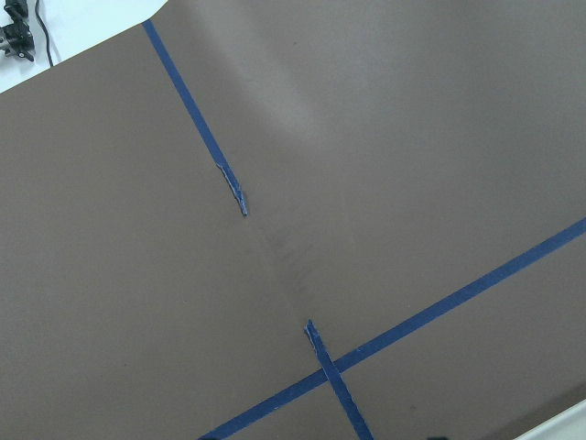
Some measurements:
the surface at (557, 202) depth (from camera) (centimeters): 34.9
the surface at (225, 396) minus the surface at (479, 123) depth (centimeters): -5.0
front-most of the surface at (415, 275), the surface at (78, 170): surface at (415, 275)
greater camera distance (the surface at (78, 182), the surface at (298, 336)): surface at (78, 182)
